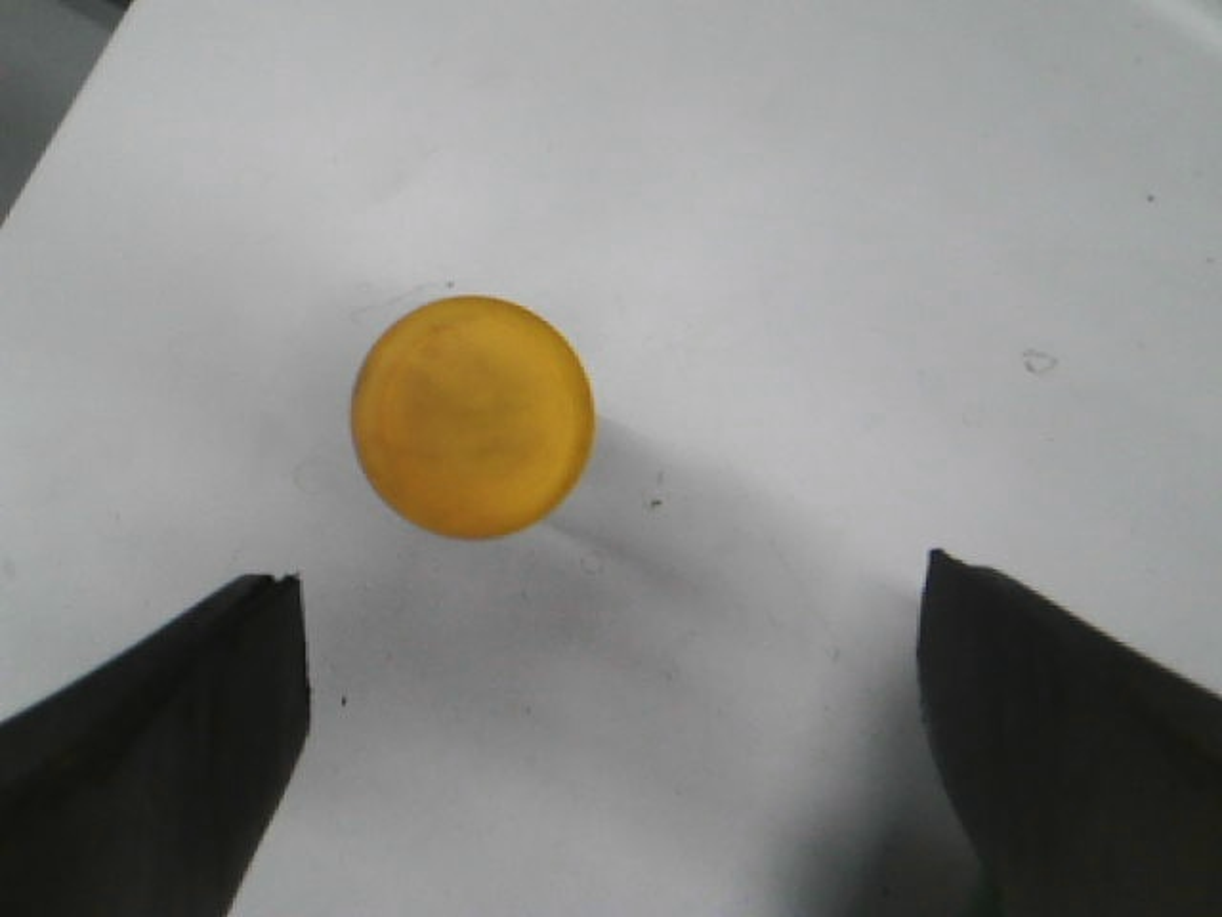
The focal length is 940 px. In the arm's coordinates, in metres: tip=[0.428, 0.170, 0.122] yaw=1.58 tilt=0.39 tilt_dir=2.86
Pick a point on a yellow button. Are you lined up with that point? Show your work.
Yellow button: pixel (472, 402)
Where the gripper would land: (544, 562)
Error right in the picture: about -0.018 m
Error up in the picture: about 0.036 m
Picture right, in the arm's axes = (cos(yaw), sin(yaw)) = (cos(1.58), sin(1.58)) = (-0.009, 1.000)
Picture up, in the arm's axes = (-sin(yaw), cos(yaw)) = (-1.000, -0.009)
Move = error right * picture right + error up * picture up = -0.018 * (-0.009, 1.000) + 0.036 * (-1.000, -0.009) = (-0.036, -0.018) m
New position = tip + move = (0.428, 0.170) + (-0.036, -0.018) = (0.392, 0.152) m
Distance to move = sqrt((-0.036)^2 + (-0.018)^2) = 0.040 m
Lined up (within 0.02 m)? 0.040 >= 0.02, so no
